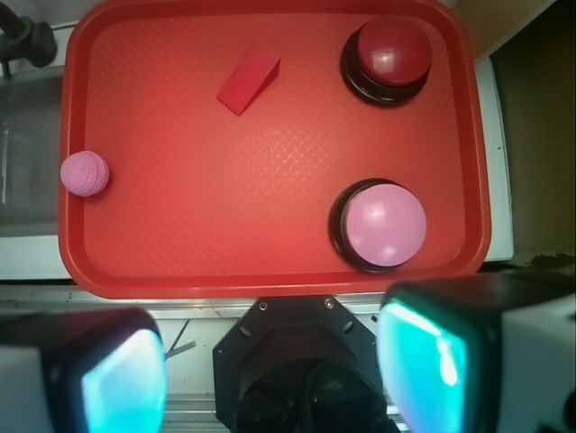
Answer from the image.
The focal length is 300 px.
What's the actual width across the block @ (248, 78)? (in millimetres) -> Around 33 mm.
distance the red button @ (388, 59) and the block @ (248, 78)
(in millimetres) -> Around 130 mm.
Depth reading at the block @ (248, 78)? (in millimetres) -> Around 280 mm.
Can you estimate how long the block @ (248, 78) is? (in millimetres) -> Around 66 mm.
